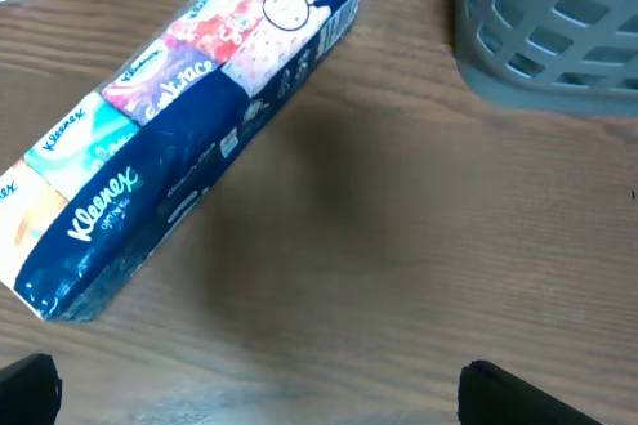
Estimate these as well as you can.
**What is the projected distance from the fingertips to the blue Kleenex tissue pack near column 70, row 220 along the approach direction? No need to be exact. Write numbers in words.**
Twelve centimetres

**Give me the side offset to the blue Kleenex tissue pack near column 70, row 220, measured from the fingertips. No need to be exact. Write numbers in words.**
Nine centimetres to the left

